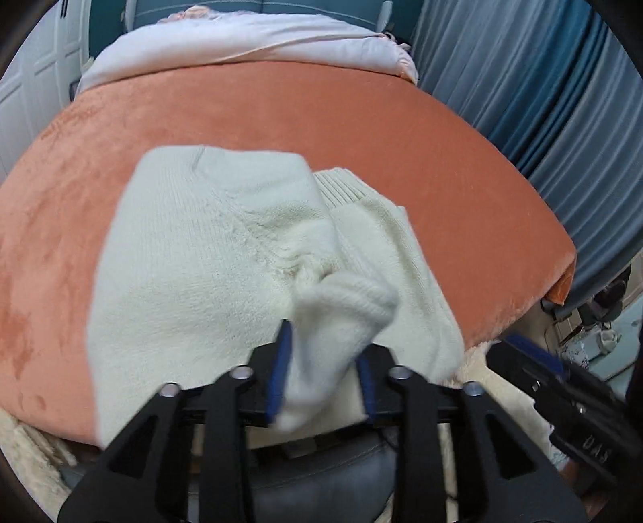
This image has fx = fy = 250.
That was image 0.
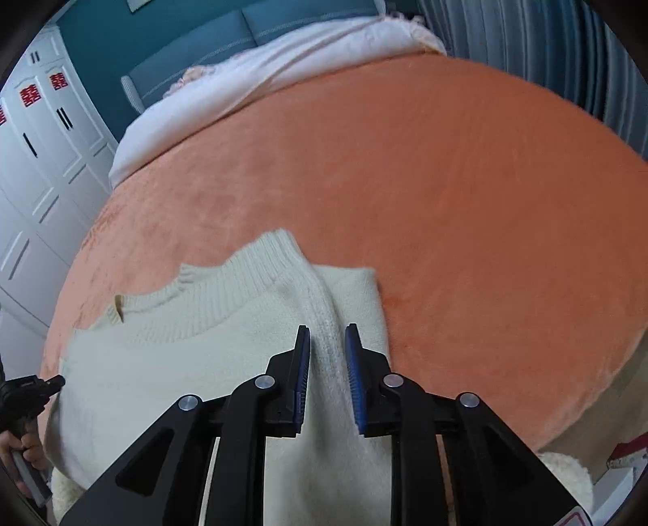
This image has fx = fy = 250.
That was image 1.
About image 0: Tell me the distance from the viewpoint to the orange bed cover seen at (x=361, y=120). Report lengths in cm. 51.5 cm
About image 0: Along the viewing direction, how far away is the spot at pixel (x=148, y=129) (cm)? 34.0 cm
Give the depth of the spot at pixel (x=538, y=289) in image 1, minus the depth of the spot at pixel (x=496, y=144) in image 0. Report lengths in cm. -98.8 cm
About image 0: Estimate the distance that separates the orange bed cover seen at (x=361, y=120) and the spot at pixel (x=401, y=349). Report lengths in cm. 52.1 cm
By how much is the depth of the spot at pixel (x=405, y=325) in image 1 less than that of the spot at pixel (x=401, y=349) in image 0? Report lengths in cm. 2.7 cm
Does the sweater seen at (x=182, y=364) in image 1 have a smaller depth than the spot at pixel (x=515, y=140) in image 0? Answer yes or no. yes
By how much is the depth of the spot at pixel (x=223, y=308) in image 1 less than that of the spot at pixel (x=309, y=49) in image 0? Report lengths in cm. 60.3 cm
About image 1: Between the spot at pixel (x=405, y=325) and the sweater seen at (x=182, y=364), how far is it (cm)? 17.7 cm
